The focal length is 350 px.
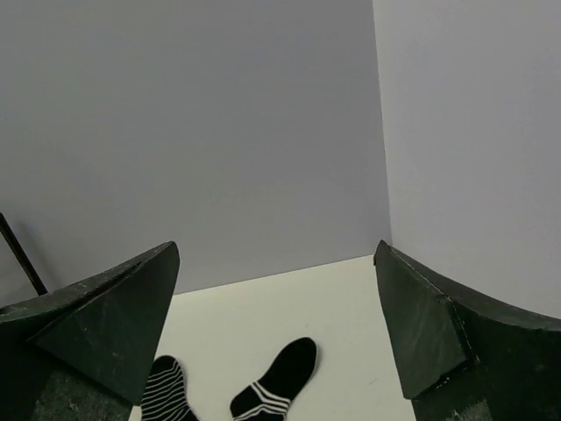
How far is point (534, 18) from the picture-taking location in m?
0.30

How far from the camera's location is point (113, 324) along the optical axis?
9.5cm

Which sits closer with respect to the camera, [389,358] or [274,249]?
[389,358]

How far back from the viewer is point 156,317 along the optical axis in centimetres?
12.5

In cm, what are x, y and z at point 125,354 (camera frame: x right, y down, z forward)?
(-4.9, 4.4, 10.3)

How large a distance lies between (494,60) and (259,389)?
579mm

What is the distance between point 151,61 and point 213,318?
55.3cm

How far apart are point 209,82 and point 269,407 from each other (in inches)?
23.66

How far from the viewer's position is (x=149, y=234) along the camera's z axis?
0.82 m

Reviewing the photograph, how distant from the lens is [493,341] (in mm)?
63

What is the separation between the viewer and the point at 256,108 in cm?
71.5

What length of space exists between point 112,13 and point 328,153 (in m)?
0.49

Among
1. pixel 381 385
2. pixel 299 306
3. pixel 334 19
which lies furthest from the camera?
pixel 299 306

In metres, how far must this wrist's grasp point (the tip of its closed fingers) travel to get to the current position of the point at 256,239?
0.71

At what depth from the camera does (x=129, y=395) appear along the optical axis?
0.344 feet

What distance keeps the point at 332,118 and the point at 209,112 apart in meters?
0.26

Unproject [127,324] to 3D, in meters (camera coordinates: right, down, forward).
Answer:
(-0.049, 0.035, 0.104)

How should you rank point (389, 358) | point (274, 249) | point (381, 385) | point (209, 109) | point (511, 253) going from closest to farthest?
point (511, 253)
point (381, 385)
point (389, 358)
point (209, 109)
point (274, 249)

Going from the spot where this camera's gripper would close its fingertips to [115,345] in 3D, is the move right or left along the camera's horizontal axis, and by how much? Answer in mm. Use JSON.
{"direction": "left", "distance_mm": 44}

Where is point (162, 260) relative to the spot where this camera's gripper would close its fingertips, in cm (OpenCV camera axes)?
(-4.3, 0.1, -1.8)

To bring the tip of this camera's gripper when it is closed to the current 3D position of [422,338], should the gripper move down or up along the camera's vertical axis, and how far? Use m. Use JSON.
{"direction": "down", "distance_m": 0.018}

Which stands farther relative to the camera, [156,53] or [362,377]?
[156,53]

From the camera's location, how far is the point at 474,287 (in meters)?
0.50

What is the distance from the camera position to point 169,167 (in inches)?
29.84

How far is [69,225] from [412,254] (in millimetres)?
786

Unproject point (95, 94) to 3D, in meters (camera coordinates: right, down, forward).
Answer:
(-0.383, -0.228, 0.679)

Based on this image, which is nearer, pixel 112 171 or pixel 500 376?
pixel 500 376
